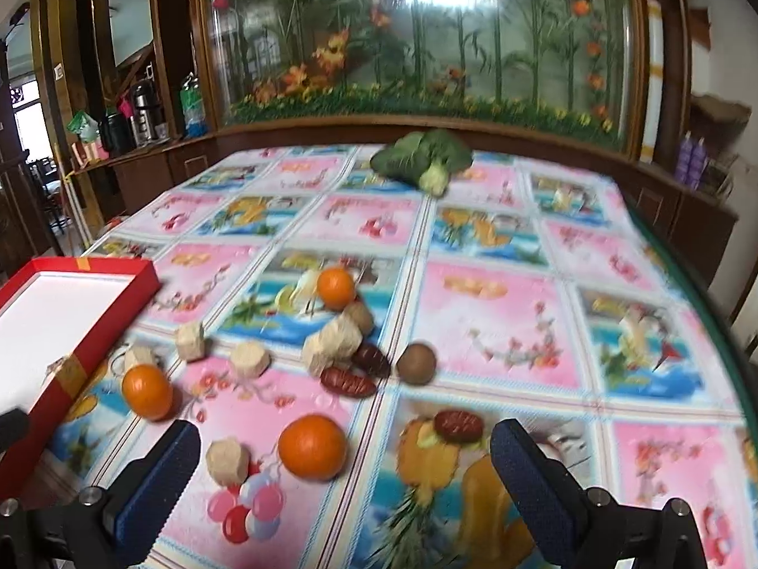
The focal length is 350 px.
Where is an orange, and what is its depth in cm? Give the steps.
Location: (312, 447)
Opposite edges: (278, 439), (347, 453)
Size in pixels = √((347 - 278)² + (453 - 439)²) = 70 px
True size ≈ 3.2 cm
Depth = focal length · true size / size in pixels = 350 · 3.2 / 70 = 16.0 cm
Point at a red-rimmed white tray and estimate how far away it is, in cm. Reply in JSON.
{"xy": [48, 293], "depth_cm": 30.5}
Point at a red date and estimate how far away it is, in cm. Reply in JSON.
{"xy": [458, 427], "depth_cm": 16.5}
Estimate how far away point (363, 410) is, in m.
0.193
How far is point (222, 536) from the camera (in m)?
0.137
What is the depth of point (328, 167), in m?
0.532
